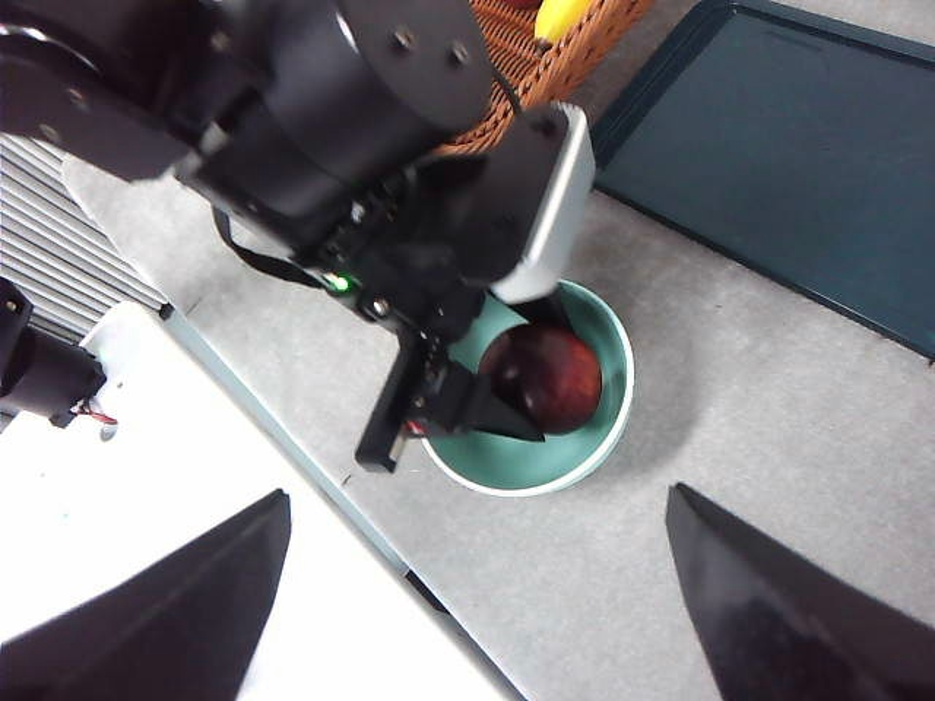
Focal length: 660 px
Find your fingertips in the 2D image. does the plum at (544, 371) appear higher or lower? Higher.
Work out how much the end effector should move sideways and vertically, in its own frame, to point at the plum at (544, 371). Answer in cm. 3.1 centimetres right, 5.4 centimetres down.
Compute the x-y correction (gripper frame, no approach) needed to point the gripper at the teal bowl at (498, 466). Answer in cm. 1.0 centimetres right, 11.7 centimetres down.
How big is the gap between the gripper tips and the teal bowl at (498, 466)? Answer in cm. 23.7 centimetres.
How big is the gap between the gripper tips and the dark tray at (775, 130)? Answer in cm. 36.6 centimetres.
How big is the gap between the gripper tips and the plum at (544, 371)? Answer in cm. 19.9 centimetres.
